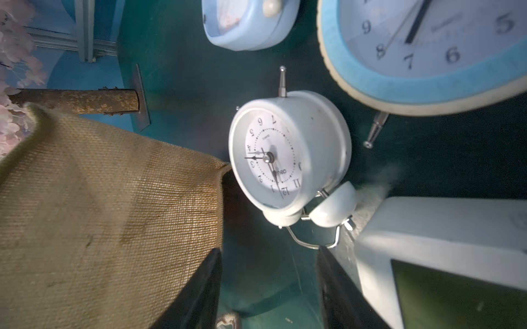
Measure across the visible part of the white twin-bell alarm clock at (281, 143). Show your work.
Physical size ≈ 9.2 cm
Edge pixels: (243, 105), (351, 213)
Size in the image = √((351 − 243)² + (213 − 105)²) = 153 px
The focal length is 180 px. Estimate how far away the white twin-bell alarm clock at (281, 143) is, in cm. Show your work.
Distance from the camera = focal length × physical size / size in the image = 180 × 9.2 / 153 = 10.8 cm
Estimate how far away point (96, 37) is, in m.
0.571
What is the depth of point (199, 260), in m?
0.182
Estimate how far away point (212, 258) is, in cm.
8.6
